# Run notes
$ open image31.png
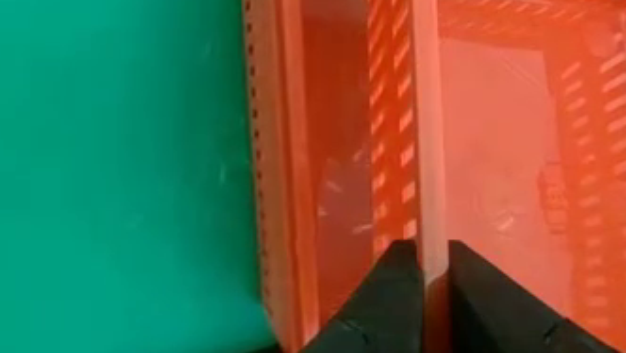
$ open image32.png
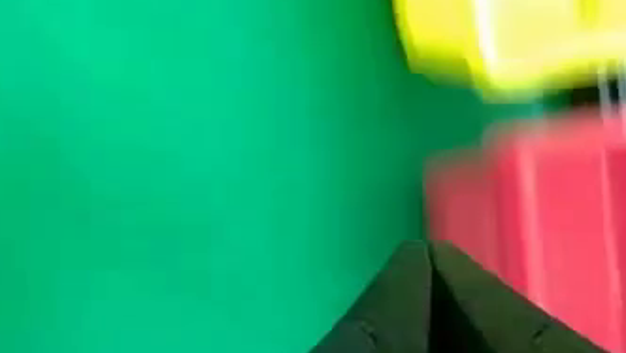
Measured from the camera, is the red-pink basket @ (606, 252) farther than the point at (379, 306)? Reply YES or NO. YES
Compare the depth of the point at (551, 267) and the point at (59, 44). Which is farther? point at (551, 267)
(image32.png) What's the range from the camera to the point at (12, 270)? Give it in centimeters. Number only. 19
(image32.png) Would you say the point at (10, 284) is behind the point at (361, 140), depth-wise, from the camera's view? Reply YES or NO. NO
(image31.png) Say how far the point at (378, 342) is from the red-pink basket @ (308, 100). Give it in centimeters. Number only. 11
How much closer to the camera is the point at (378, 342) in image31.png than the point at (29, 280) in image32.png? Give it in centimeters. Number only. 12
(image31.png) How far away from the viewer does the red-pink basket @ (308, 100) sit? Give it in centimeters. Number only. 17
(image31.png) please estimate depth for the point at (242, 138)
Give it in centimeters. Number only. 22
